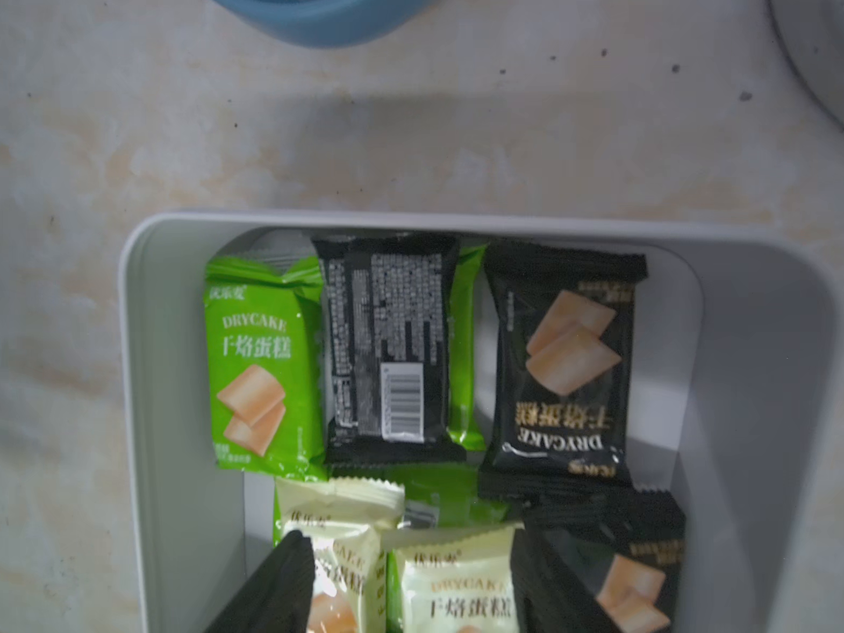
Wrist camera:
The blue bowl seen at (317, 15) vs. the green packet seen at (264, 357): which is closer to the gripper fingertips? the green packet
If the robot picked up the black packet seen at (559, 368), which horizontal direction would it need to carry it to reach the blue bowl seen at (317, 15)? left
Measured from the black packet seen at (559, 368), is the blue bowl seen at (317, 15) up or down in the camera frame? up
